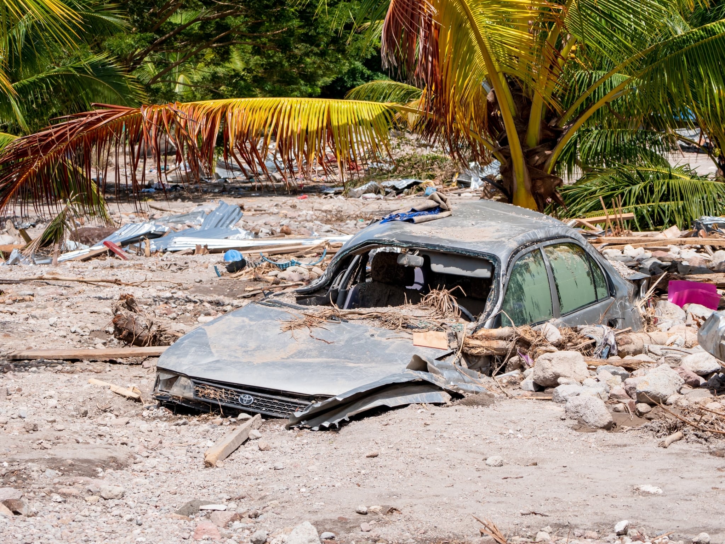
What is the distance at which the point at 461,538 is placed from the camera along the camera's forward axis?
21.5 feet

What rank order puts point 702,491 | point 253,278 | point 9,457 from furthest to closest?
1. point 253,278
2. point 9,457
3. point 702,491

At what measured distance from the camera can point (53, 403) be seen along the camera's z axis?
11.1 meters

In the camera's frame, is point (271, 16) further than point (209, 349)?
Yes

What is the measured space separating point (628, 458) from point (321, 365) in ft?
8.10

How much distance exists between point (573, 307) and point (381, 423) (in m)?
3.23

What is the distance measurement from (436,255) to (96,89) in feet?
52.9

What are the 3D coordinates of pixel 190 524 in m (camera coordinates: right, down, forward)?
(-0.86, 1.27, 7.29)

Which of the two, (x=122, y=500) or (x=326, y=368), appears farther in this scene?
(x=326, y=368)

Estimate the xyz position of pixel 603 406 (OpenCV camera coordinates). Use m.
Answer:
(1.57, 0.88, 9.47)

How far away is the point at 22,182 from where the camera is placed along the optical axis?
13.1 metres

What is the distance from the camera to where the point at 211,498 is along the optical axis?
798 cm

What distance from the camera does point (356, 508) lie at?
734 cm

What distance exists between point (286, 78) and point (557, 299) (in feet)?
112

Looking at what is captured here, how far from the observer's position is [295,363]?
33.0 feet

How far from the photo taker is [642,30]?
51.2 feet

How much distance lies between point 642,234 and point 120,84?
9.78 metres

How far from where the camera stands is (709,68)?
15.3 m

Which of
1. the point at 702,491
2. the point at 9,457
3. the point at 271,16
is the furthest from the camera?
the point at 271,16

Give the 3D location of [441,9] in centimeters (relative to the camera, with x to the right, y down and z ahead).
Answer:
(73, -243, 1348)

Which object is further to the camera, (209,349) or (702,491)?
(209,349)

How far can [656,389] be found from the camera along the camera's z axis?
9836 mm

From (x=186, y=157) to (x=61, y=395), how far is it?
3679 mm
